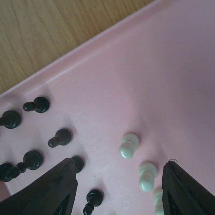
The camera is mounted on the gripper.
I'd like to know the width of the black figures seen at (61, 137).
14 millimetres
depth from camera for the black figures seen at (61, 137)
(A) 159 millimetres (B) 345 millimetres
A
